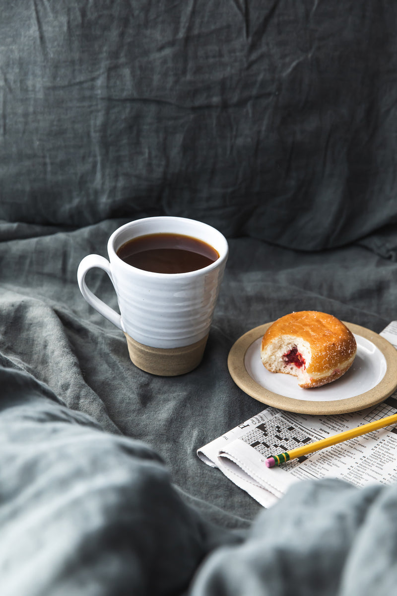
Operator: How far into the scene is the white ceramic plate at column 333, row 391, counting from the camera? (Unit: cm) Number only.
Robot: 69.6
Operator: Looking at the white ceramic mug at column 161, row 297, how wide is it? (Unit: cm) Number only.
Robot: 11.0
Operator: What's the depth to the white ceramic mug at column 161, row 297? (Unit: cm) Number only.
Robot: 67.6
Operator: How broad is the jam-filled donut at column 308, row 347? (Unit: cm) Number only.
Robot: 8.1
